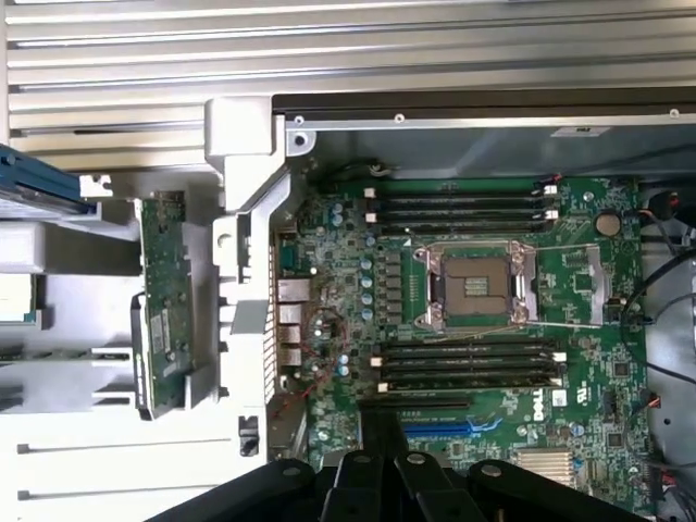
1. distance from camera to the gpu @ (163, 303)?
30.9 centimetres
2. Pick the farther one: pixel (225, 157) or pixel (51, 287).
pixel (51, 287)
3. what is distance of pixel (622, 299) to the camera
35.5 centimetres
